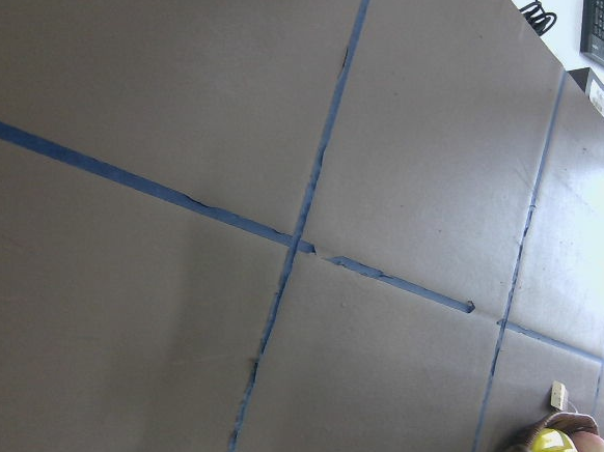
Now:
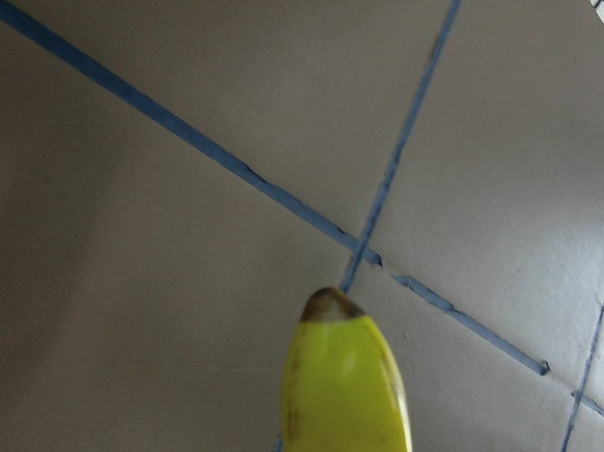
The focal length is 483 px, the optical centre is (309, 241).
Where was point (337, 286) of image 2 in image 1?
[278, 278]
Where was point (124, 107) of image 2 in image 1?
[74, 171]
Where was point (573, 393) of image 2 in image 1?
[498, 322]
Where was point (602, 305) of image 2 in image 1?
[520, 244]
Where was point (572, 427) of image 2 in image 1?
[499, 350]
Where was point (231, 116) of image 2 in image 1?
[167, 157]
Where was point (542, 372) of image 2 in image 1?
[468, 310]
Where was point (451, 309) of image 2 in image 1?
[381, 275]
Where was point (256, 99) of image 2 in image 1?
[187, 137]
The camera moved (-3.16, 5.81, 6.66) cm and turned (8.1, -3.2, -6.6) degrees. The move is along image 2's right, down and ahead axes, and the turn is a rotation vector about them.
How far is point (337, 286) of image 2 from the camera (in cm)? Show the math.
Same point in image 1: (278, 278)
Lens distortion: small
Corrected for the turn = (278, 278) rotated by (-8.1, 3.2, 6.6) degrees = (297, 345)
Shift in y = 345 - 286 = 59 px
Pixels from centre = 345 - 241 = 104 px
Depth = (focal length × move down - pixels from centre × move ahead) / shift = (483 × 5.81 - 104 × 6.66) / 59 = (2806.23 - 692.64) / 59 = 2113.59 / 59 = 35.8 cm
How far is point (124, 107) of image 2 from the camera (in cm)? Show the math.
Same point in image 1: (74, 171)
Lens distortion: small
Corrected for the turn = (74, 171) rotated by (-8.1, 3.2, 6.6) degrees = (115, 217)
Shift in y = 217 - 107 = 110 px
Pixels from centre = 217 - 241 = -24 px
Depth = (focal length × move down - pixels from centre × move ahead) / shift = (483 × 5.81 - (-24) × 6.66) / 110 = (2806.23 - (-159.84)) / 110 = 2966.07 / 110 = 27.0 cm
